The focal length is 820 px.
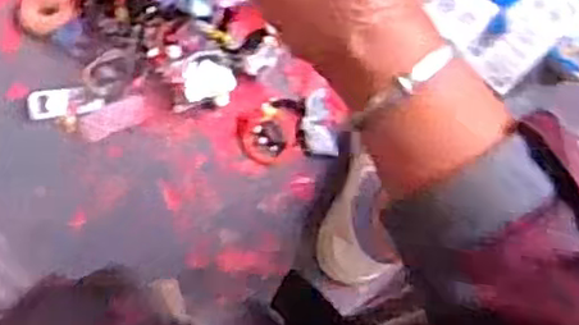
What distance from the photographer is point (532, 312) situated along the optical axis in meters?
0.354

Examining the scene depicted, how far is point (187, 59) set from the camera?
2.719 feet

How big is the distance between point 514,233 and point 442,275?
4.0 centimetres

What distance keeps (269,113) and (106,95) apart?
0.563ft

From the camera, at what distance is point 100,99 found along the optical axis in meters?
0.826

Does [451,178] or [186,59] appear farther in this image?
[186,59]

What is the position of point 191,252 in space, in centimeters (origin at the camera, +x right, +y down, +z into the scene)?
(-10.5, 9.6, 87.7)

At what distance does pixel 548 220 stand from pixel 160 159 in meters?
0.561

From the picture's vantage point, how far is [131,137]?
842 millimetres

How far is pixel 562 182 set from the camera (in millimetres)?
357

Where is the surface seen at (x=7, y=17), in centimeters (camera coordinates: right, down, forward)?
(-29.3, -15.1, 82.3)

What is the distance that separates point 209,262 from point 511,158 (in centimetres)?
54.7

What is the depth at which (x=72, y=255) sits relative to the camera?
2.714ft

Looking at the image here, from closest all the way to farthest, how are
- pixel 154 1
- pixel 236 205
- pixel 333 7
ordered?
pixel 333 7, pixel 154 1, pixel 236 205

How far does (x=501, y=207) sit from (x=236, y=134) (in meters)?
0.542

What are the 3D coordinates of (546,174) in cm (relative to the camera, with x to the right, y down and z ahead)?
(10.7, 0.5, 35.7)

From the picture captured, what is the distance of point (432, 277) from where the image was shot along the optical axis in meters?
0.383

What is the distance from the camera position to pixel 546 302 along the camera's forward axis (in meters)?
0.353

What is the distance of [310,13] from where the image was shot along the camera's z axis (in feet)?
1.129

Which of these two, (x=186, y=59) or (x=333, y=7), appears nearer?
(x=333, y=7)

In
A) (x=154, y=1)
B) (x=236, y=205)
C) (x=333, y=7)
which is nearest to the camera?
(x=333, y=7)

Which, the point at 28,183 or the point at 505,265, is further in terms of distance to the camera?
the point at 28,183

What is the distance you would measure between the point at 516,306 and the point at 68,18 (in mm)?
593
